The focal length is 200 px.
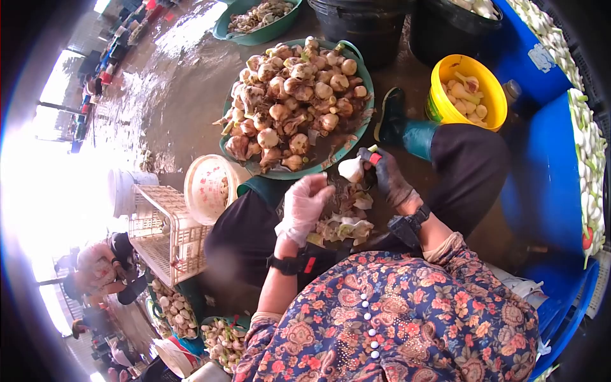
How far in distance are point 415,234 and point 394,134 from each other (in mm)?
388

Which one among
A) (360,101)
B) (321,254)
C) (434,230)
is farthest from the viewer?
(360,101)

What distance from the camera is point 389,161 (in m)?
0.355

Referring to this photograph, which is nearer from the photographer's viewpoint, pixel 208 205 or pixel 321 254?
pixel 321 254

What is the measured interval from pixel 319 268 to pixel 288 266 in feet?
0.257

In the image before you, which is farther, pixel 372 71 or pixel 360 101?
pixel 372 71

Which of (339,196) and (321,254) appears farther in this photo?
(339,196)

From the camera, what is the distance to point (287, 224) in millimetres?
350

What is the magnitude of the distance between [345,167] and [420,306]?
290 mm

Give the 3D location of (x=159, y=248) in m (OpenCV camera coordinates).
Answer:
(-0.975, 0.319, 0.867)

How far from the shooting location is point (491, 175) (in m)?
0.288

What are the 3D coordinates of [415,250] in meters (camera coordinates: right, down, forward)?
(0.185, 0.104, 0.338)

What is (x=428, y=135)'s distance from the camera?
1.499 feet

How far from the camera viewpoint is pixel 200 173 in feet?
2.221

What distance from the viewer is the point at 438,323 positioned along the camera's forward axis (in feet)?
0.427

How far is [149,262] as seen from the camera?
0.682m

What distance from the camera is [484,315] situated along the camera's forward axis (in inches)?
4.10

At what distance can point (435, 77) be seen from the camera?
409mm

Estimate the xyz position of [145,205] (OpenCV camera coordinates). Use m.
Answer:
(-1.024, 0.055, 0.813)

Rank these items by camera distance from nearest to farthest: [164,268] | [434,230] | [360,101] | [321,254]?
[434,230]
[321,254]
[360,101]
[164,268]

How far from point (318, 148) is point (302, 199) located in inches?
15.91

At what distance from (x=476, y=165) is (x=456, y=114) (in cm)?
18.4

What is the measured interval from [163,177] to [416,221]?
137.2 cm
